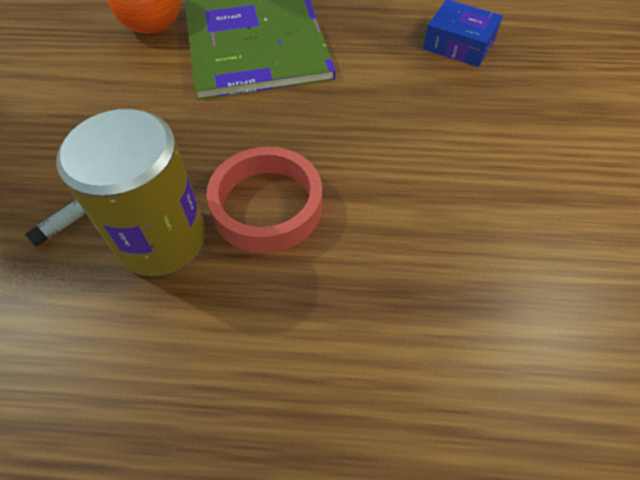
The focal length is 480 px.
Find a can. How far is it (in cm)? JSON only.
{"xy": [134, 189], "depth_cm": 29.5}
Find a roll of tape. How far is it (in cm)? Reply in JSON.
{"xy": [256, 166], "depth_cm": 42.9}
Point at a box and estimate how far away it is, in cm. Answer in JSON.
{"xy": [462, 32], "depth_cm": 50.1}
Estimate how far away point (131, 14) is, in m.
0.508
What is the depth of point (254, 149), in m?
0.422
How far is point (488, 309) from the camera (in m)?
0.365
